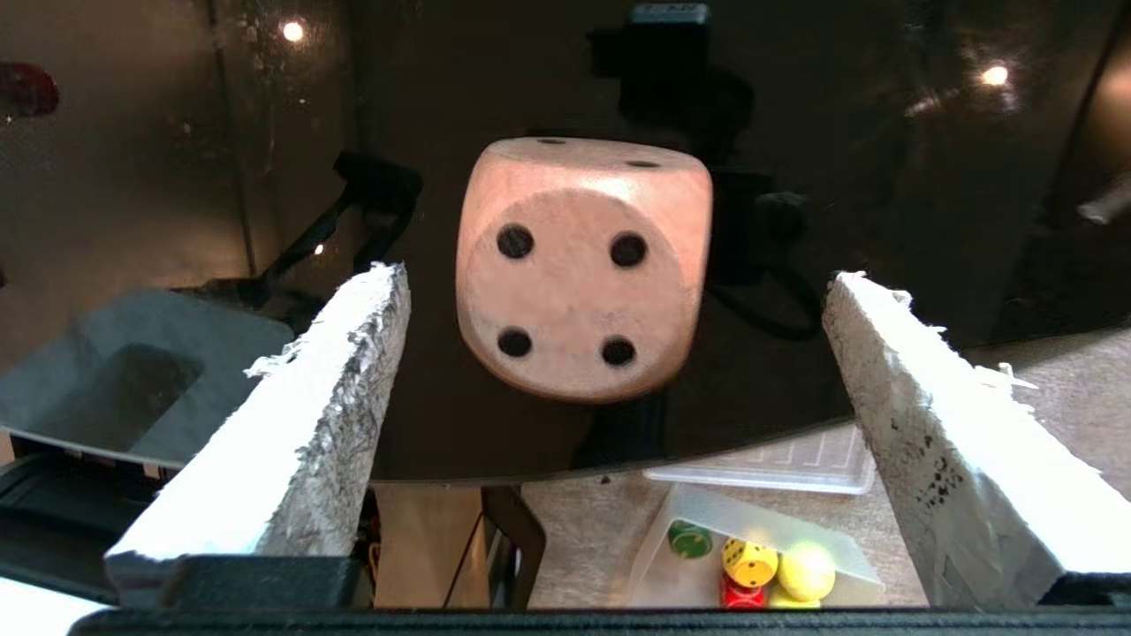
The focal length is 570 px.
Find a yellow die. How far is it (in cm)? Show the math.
Pixel: (747, 557)
Opposite edges: (722, 557), (775, 572)
Size in pixels = √((775 − 722)² + (572 − 557)²) = 55 px
True size ≈ 6.5 cm
Distance = focal length × true size ÷ size in pixels = 570 × 6.5 ÷ 55 = 67.4 cm
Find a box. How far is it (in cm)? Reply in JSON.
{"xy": [673, 581], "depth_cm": 74.8}
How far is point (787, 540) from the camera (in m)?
0.695
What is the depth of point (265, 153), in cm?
16.4
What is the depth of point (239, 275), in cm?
17.8
